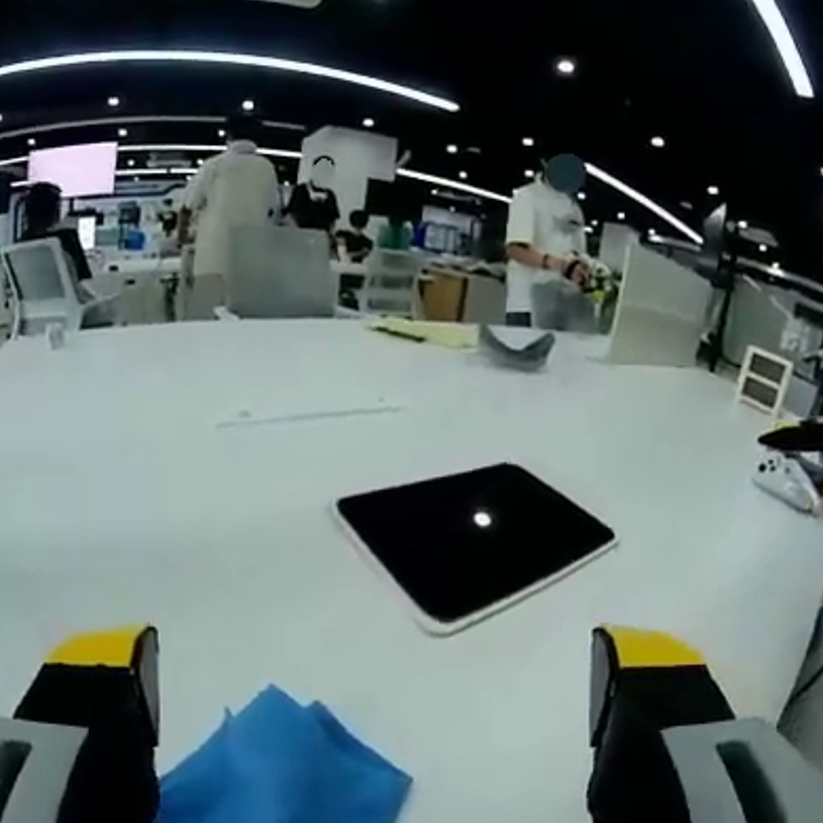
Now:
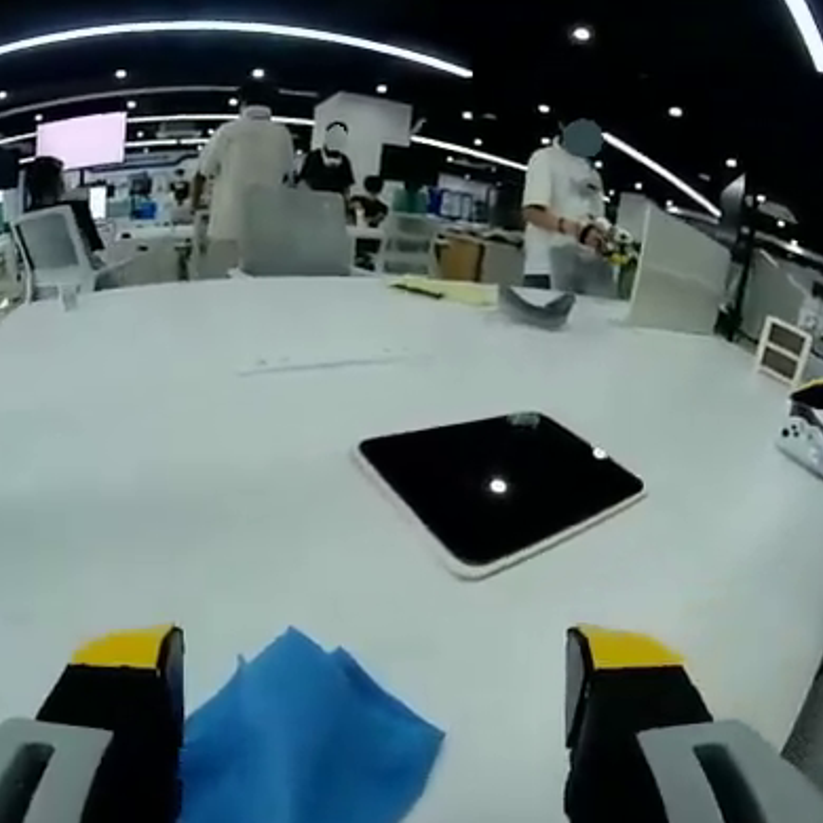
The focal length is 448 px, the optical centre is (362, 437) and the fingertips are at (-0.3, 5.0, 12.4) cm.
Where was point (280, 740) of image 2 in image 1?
[263, 782]
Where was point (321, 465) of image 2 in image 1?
[300, 520]
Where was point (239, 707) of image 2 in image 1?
[226, 754]
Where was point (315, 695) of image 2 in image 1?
[294, 744]
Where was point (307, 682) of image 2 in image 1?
[286, 733]
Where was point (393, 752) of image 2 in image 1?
[364, 796]
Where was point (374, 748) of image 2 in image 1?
[347, 792]
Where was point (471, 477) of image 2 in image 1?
[444, 534]
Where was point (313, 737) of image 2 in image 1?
[293, 780]
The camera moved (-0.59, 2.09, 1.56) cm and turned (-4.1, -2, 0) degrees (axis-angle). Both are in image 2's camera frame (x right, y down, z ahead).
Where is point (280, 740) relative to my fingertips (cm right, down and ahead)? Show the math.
In image 1: (263, 782)
Lens distortion: too large to triangulate
Depth by eye: about 13.8 cm
Right of the camera: about -3.1 cm
Down from the camera: about 11.4 cm
From the fingertips = (right, down, depth) - fingertips = (-3.1, 11.4, 13.8) - (-0.3, 5.0, 12.4) = (-2.8, 6.4, 1.4) cm
Would the fingertips close on that exact spot? no
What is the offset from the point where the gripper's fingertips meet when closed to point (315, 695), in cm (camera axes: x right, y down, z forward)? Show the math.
In image 1: (294, 744)
Lens distortion: too large to triangulate
Depth by eye: about 15.6 cm
Right of the camera: about -1.9 cm
Down from the camera: about 10.2 cm
From the fingertips = (right, down, depth) - fingertips = (-1.9, 10.2, 15.6) - (-0.3, 5.0, 12.4) = (-1.6, 5.2, 3.2) cm
Would the fingertips close on that exact spot? no
